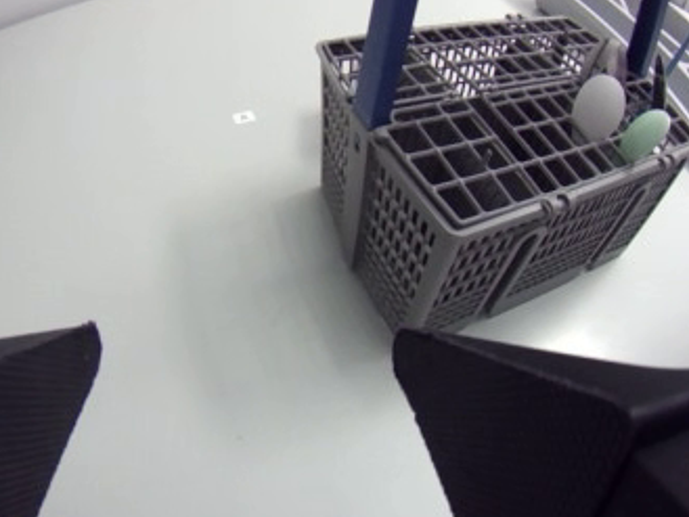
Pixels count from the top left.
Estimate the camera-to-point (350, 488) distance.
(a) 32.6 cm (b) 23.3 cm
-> b
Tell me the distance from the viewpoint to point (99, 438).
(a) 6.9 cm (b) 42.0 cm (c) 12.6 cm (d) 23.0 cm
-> d
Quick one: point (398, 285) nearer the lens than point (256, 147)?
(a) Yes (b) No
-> a
